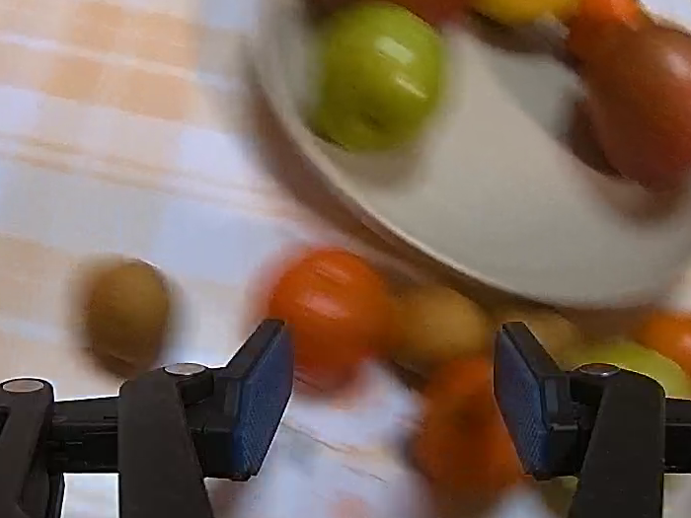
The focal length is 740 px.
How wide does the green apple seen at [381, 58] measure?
3.9 cm.
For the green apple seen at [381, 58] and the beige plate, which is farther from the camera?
The beige plate.
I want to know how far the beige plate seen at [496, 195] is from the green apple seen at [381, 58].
7.0 cm.
